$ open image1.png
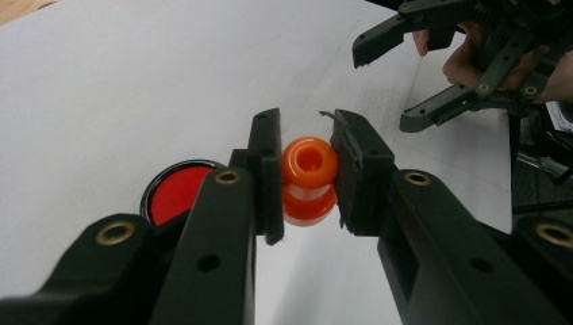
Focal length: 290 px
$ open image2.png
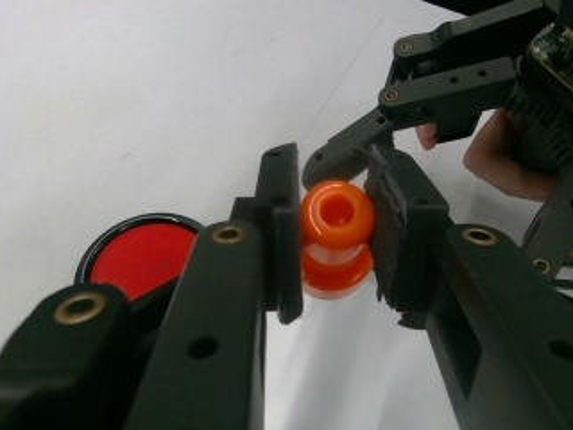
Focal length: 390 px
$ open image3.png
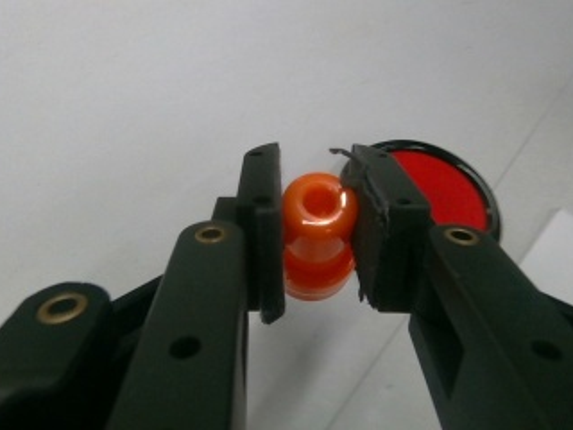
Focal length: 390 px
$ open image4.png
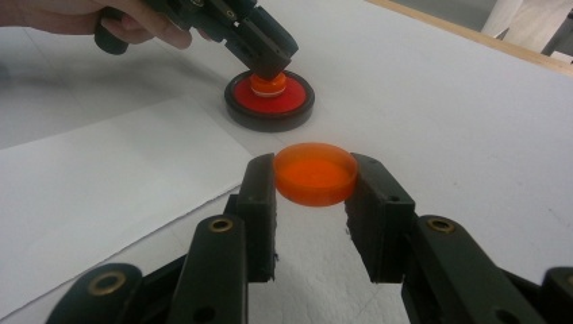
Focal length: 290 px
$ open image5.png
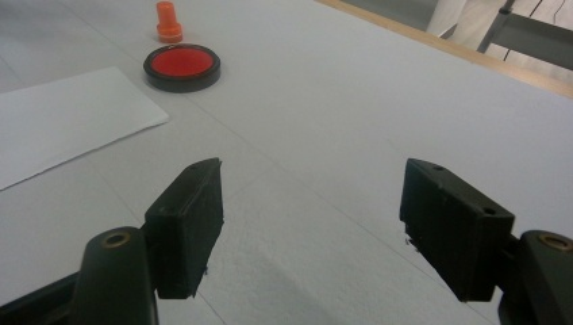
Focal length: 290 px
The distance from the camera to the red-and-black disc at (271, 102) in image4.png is twenty-two centimetres.
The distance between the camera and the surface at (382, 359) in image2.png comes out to nineteen centimetres.
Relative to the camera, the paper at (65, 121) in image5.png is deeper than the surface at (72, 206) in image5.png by five centimetres.
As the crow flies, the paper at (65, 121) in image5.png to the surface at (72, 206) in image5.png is nine centimetres.
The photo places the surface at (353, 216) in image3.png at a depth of ten centimetres.
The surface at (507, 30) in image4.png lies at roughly one hundred eighty-five centimetres from the camera.
